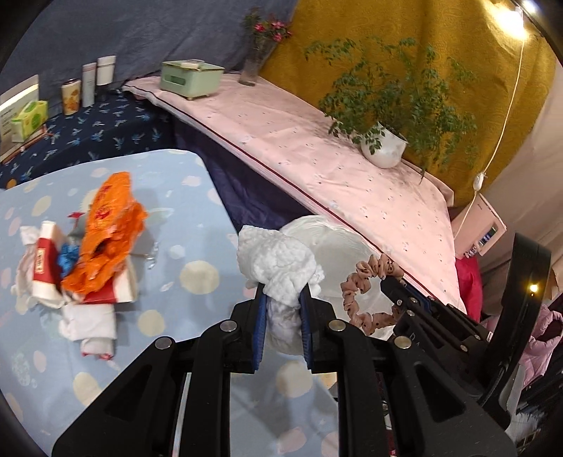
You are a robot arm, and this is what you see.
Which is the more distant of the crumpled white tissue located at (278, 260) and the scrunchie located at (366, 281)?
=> From the camera's viewpoint, the farther of the crumpled white tissue located at (278, 260) and the scrunchie located at (366, 281) is the scrunchie.
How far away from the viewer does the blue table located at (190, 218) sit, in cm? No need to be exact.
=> The camera is separated from the blue table located at (190, 218) by 33 centimeters.
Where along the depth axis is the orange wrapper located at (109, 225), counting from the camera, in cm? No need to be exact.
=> The distance from the camera to the orange wrapper located at (109, 225) is 17 centimeters.
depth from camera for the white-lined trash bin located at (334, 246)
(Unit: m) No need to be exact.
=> From the viewpoint of this photo, the white-lined trash bin located at (334, 246) is 0.44 meters away.
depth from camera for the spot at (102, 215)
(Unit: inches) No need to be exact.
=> The range from the camera to the spot at (102, 215) is 7 inches.
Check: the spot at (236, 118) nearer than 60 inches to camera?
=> yes
